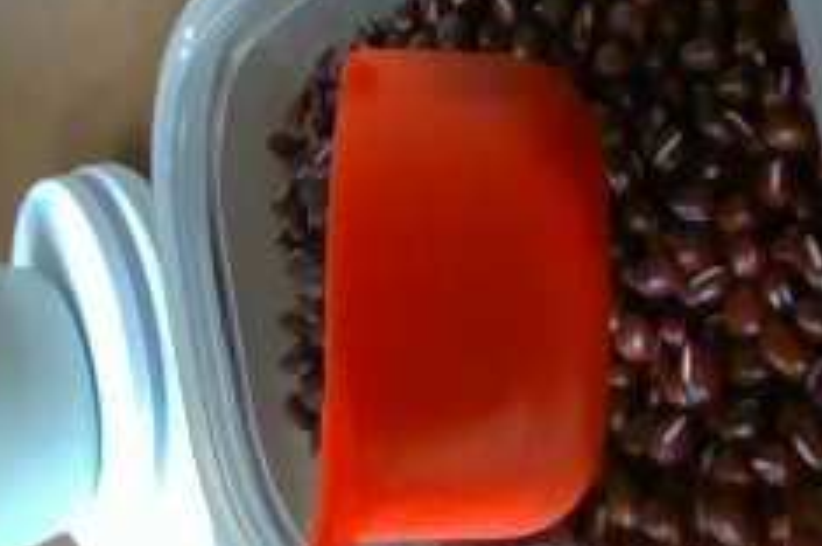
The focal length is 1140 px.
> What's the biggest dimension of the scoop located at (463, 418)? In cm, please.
5.6
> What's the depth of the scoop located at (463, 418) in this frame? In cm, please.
11.8
